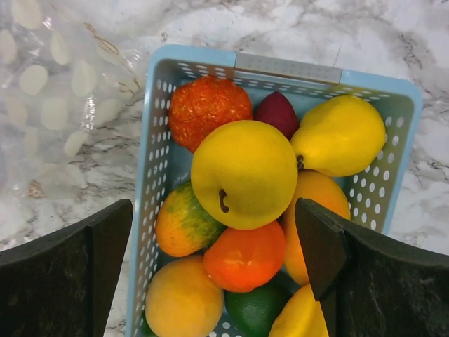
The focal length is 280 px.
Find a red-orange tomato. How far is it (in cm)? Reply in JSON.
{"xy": [245, 256], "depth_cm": 23.0}
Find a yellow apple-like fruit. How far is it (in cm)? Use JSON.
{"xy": [244, 173], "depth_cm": 17.7}
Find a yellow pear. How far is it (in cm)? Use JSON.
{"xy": [340, 135], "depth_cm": 21.3}
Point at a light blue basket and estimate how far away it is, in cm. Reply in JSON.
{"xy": [149, 165], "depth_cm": 23.3}
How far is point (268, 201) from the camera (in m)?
0.185
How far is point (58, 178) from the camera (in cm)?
31.4
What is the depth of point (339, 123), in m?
0.217
